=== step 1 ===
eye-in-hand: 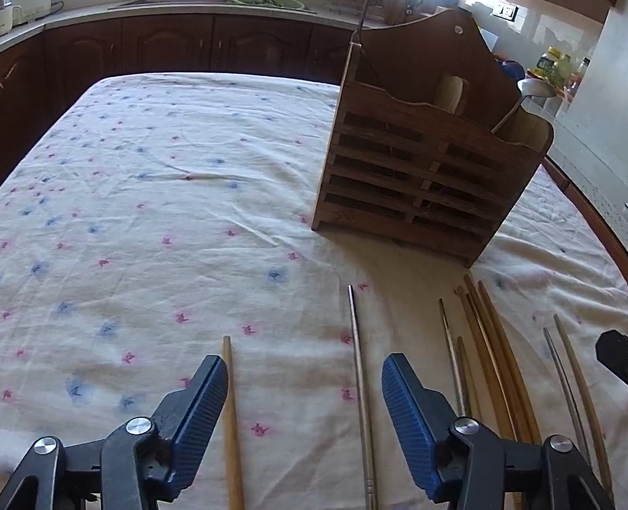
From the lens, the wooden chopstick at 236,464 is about 133 millimetres away.
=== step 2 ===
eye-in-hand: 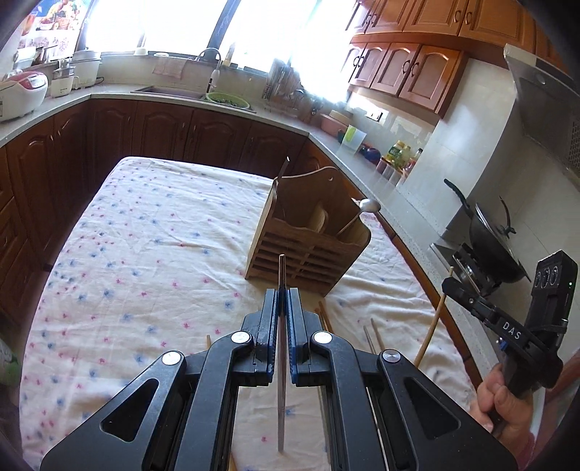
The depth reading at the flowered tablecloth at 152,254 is 296 millimetres.
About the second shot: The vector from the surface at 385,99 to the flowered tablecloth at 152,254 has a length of 1658 millimetres.
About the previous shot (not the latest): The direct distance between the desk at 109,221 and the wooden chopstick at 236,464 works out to 189 millimetres.
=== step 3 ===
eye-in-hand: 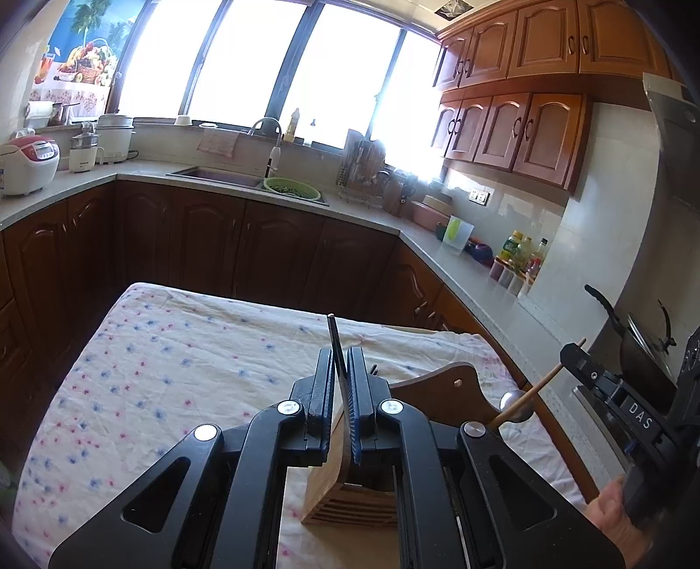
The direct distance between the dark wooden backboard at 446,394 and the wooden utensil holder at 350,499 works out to 100 millimetres.
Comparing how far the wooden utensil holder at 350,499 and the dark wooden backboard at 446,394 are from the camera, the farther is the dark wooden backboard.
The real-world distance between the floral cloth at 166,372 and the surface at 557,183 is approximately 1151 millimetres.
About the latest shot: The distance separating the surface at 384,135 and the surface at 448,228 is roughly 1001 millimetres.
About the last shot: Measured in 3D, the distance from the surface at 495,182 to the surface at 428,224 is 508 millimetres.
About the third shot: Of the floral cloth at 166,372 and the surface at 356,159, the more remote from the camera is the surface at 356,159.
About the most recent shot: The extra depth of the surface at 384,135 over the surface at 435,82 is 358 millimetres.
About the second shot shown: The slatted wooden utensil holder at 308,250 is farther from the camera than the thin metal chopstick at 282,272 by 163 millimetres.
